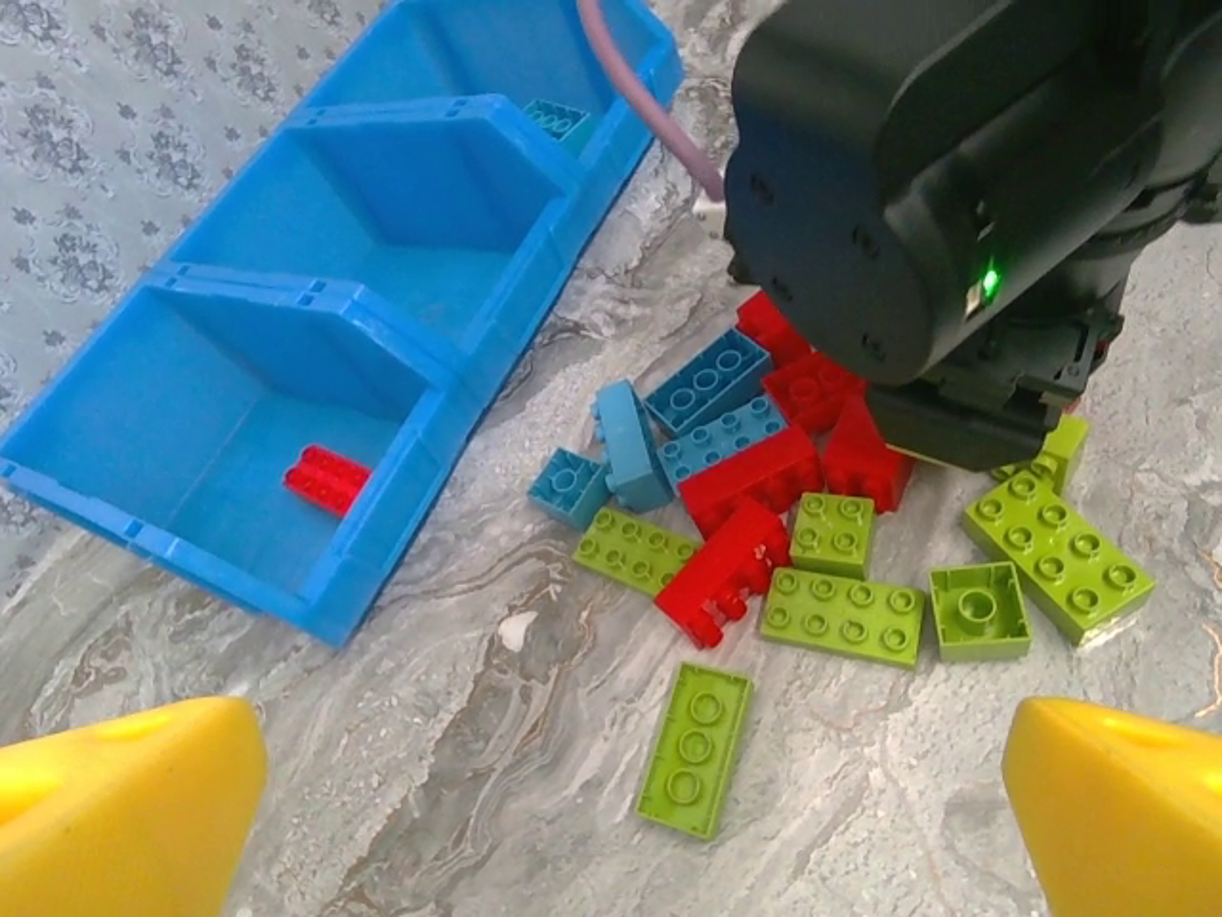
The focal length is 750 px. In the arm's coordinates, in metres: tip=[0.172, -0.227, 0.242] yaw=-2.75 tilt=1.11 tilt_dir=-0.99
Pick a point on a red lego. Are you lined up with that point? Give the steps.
Red lego: at (707, 597)
Where the gripper would land if lowered vertically: (860, 910)
Offset right in the picture ≈ -0.039 m
Offset up in the picture ≈ 0.113 m
Picture right, in the arm's axes = (cos(yaw), sin(yaw)) = (cos(-2.75), sin(-2.75)) = (-0.924, -0.382)
Picture up, in the arm's axes = (-sin(yaw), cos(yaw)) = (0.382, -0.924)
Move = offset right * picture right + offset up * picture up = -0.039 * (-0.924, -0.382) + 0.113 * (0.382, -0.924) = (0.079, -0.090) m
New position = tip + move = (0.172, -0.227) + (0.079, -0.090) = (0.251, -0.317) m
Length of the move = sqrt(0.079^2 + (-0.090)^2) = 0.120 m
Lined up (within 0.02 m)? 0.120 >= 0.02, so no
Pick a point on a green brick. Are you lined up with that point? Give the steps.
Green brick: at (684, 788)
Where the gripper would land if lowered vertically: (860, 910)
Offset right in the picture ≈ -0.060 m
Offset up in the picture ≈ 0.043 m
Picture right, in the arm's axes = (cos(yaw), sin(yaw)) = (cos(-2.75), sin(-2.75)) = (-0.924, -0.382)
Picture up, in the arm's axes = (-sin(yaw), cos(yaw)) = (0.382, -0.924)
Move = offset right * picture right + offset up * picture up = -0.060 * (-0.924, -0.382) + 0.043 * (0.382, -0.924) = (0.072, -0.017) m
New position = tip + move = (0.172, -0.227) + (0.072, -0.017) = (0.244, -0.244) m
Length of the move = sqrt(0.072^2 + (-0.017)^2) = 0.074 m
Lined up (within 0.02 m)? 0.074 >= 0.02, so no
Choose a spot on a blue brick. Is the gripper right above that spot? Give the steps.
Blue brick: at (722, 373)
Where the gripper would land if lowered vertically: (860, 910)
Offset right in the picture ≈ -0.024 m
Offset up in the picture ≈ 0.240 m
Picture right, in the arm's axes = (cos(yaw), sin(yaw)) = (cos(-2.75), sin(-2.75)) = (-0.924, -0.382)
Picture up, in the arm's axes = (-sin(yaw), cos(yaw)) = (0.382, -0.924)
Move = offset right * picture right + offset up * picture up = -0.024 * (-0.924, -0.382) + 0.240 * (0.382, -0.924) = (0.114, -0.213) m
New position = tip + move = (0.172, -0.227) + (0.114, -0.213) = (0.286, -0.440) m
Length of the move = sqrt(0.114^2 + (-0.213)^2) = 0.242 m
Lined up (within 0.02 m)? 0.242 >= 0.02, so no
